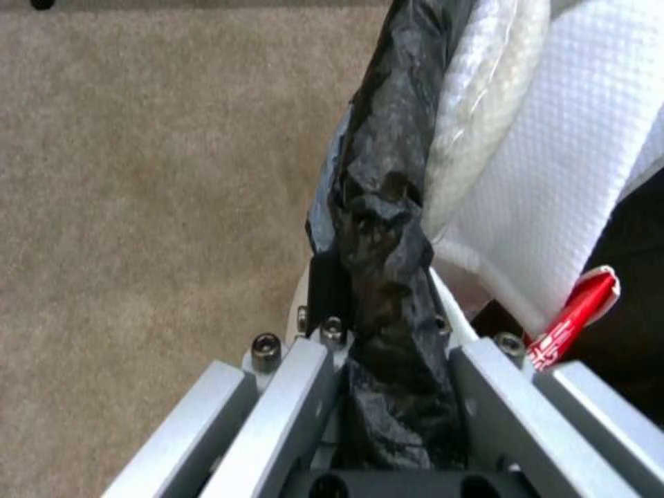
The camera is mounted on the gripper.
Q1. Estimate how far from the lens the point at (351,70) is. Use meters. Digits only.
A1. 0.518

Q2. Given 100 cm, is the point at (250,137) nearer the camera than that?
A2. yes

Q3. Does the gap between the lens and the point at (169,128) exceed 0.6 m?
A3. no

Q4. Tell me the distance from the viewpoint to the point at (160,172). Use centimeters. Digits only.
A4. 40.8

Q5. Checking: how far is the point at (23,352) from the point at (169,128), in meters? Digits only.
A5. 0.236

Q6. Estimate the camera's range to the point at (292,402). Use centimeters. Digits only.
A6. 7.2

